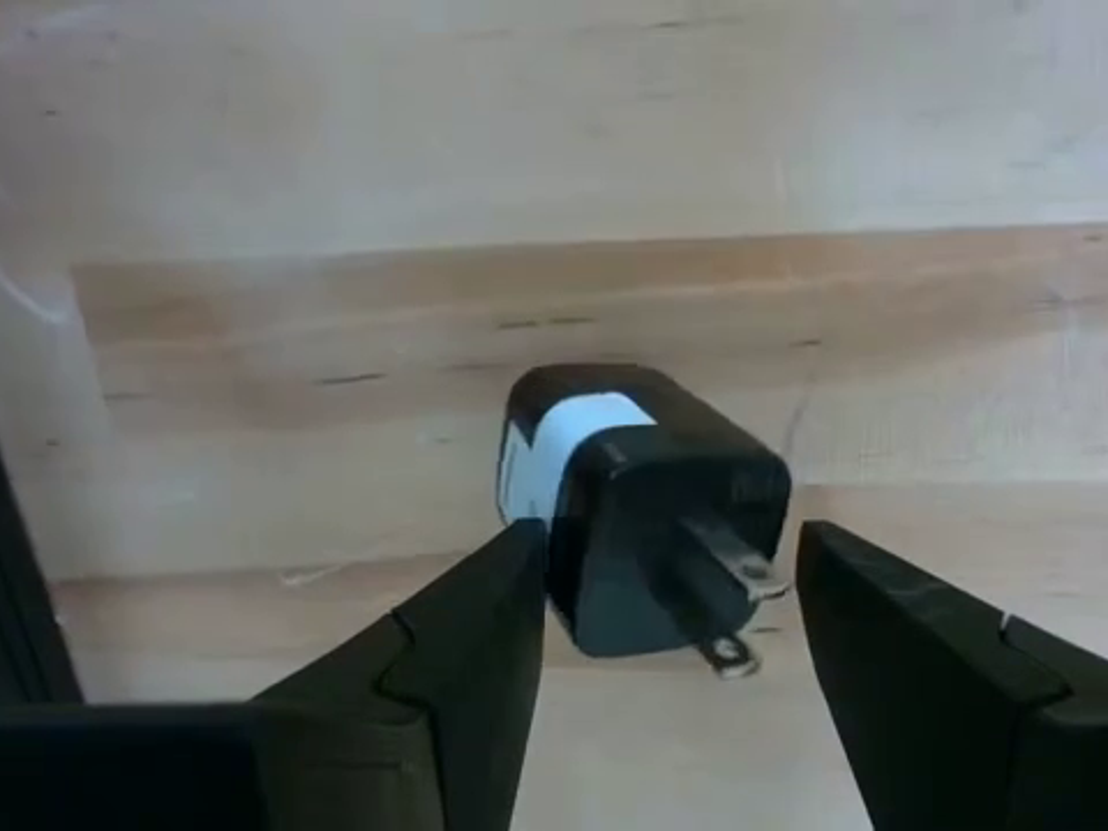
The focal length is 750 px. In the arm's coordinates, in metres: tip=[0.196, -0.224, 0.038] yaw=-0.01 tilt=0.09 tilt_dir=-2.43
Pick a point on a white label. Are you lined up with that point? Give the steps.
White label: at (587, 414)
Where the gripper would land: (676, 550)
Offset right in the image ≈ -0.014 m
Offset up in the image ≈ 0.016 m
Image right, in the arm's axes = (cos(yaw), sin(yaw)) = (cos(-0.01), sin(-0.01)) = (1.000, -0.010)
Image up, in the arm's axes = (-sin(yaw), cos(yaw)) = (0.010, 1.000)
Move = offset right × image right + offset up × image up = -0.014 × (1.000, -0.010) + 0.016 × (0.010, 1.000) = (-0.014, 0.016) m
Target = tip + move = (0.196, -0.224) + (-0.014, 0.016) = (0.182, -0.208) m
Length of the move = √((-0.014)² + 0.016²) = 0.021 m
Lined up (within 0.02 m)? 0.021 ≥ 0.02, so no
